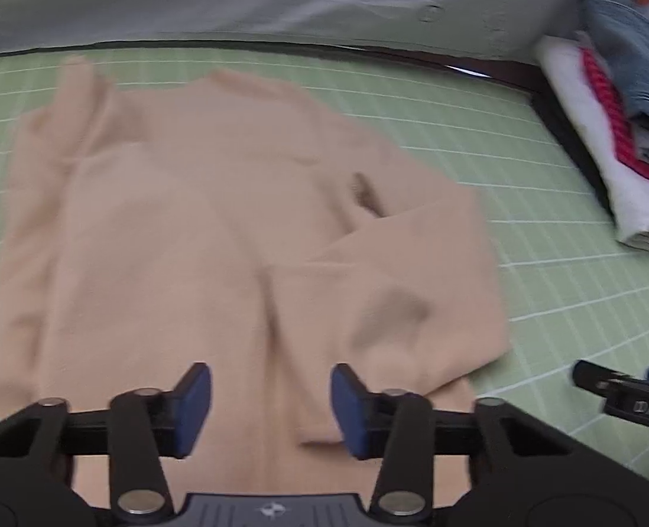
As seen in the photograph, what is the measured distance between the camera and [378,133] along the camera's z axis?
397 millimetres

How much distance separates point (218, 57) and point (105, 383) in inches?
14.34

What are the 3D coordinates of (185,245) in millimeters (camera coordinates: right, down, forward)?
(-73, -10, 224)

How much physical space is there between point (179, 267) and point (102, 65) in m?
0.281

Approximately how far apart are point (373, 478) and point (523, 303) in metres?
0.186

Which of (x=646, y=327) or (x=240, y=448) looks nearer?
(x=240, y=448)

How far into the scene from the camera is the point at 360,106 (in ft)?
1.384

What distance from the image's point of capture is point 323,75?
44.5 centimetres

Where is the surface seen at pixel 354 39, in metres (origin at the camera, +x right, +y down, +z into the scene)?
(0.041, -0.253, 0.455)

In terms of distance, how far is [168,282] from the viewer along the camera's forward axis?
0.688 feet

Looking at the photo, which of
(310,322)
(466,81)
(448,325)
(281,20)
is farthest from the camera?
(466,81)

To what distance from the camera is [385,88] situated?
468 mm

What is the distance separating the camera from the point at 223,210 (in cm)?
27.9

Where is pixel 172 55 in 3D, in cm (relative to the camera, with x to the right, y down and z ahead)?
(-15.1, -21.6, 39.7)

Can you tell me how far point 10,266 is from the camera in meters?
0.187

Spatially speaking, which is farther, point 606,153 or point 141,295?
point 606,153

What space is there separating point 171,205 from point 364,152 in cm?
19.0

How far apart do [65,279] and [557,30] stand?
691 mm

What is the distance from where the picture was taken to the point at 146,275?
0.207 metres

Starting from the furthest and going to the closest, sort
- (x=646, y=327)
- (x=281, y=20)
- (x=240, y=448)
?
(x=281, y=20), (x=646, y=327), (x=240, y=448)

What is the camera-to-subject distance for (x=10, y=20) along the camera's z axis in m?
0.311

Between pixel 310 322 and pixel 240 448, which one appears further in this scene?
pixel 310 322

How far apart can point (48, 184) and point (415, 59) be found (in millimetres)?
496
